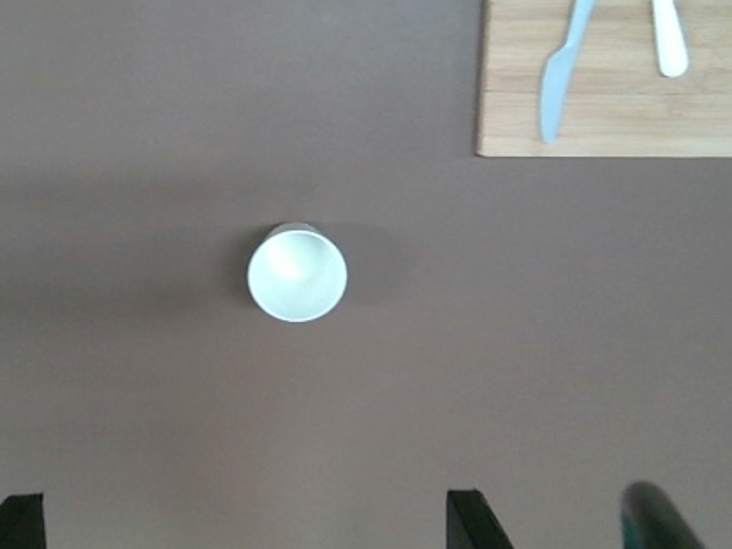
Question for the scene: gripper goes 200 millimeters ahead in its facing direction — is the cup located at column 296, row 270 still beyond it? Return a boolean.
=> true
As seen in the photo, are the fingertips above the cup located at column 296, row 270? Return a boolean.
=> false
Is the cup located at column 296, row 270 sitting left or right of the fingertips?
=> right
